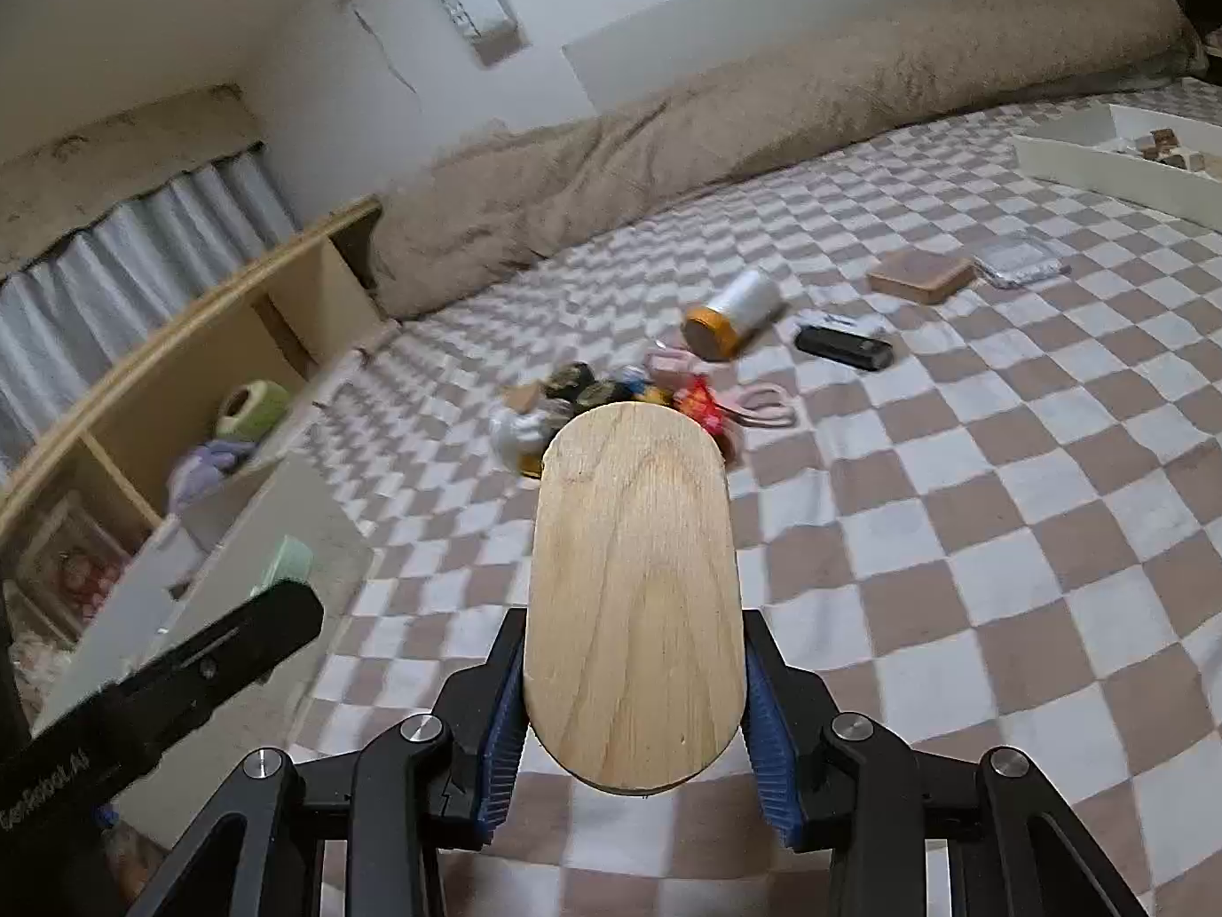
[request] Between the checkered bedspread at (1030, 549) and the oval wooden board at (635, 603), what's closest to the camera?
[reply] oval wooden board
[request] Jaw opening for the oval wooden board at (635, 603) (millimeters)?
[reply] 43
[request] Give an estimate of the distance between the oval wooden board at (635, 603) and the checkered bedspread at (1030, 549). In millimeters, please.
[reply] 172
